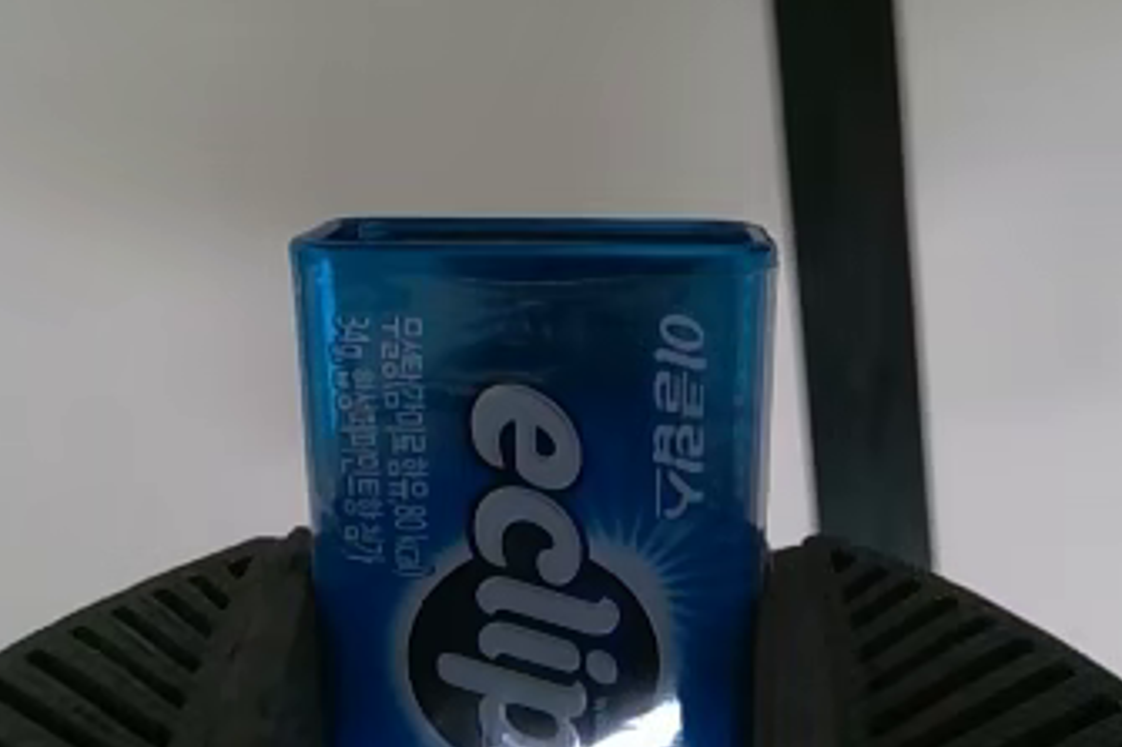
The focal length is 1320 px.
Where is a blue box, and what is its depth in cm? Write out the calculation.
Pixel: (537, 393)
Opposite edges: (322, 636), (750, 641)
Apparent size = sqrt((750 - 322)^2 + (641 - 636)^2) = 428 px
Physical size: about 3.6 cm
Distance = focal length * physical size / apparent size = 1320 * 3.6 / 428 = 11.1 cm
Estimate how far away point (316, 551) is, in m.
0.109
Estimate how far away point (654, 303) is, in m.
0.101
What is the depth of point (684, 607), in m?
0.108
